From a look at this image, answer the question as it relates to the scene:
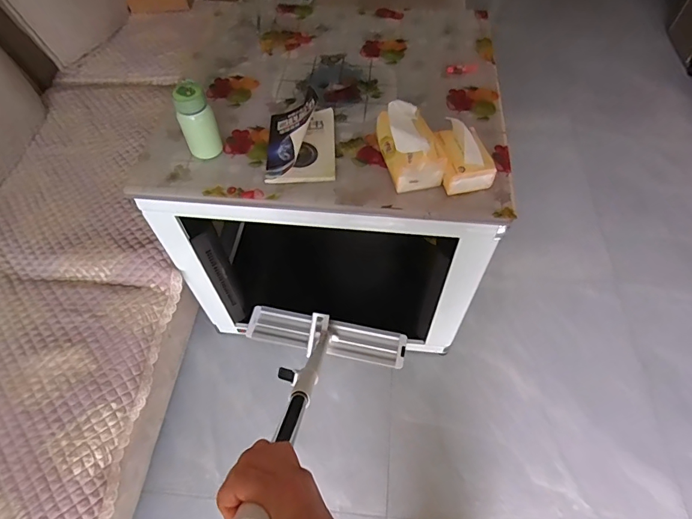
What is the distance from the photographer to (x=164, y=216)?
3.086ft

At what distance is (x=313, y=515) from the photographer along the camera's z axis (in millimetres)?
327

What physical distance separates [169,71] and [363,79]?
2.949 feet

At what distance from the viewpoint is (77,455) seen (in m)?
0.864

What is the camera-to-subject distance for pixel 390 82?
1081 millimetres

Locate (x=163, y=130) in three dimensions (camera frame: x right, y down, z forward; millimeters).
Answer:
(-423, -299, 1004)

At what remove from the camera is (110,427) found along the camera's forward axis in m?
0.908

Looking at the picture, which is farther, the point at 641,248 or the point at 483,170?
the point at 641,248

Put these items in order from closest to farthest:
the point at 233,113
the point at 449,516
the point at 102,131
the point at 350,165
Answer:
the point at 350,165, the point at 233,113, the point at 449,516, the point at 102,131

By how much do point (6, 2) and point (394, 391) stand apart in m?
1.884

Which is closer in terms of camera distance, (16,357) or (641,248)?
(16,357)

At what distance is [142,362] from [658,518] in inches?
55.01

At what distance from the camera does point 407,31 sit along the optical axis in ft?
4.040

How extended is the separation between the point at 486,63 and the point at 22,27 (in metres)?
1.647

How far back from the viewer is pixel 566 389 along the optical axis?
136.2cm

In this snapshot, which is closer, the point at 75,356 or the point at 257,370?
the point at 75,356

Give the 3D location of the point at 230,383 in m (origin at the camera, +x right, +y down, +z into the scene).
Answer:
(-0.370, 0.399, 1.394)

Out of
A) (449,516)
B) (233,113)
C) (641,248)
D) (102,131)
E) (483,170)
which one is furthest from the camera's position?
(641,248)

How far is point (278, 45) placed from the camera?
119.8cm

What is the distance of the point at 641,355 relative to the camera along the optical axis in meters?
1.444

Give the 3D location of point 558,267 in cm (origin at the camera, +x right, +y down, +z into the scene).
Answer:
(78.0, 3.0, 158.7)

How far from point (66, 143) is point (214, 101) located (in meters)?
0.685

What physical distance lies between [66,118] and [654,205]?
90.95 inches
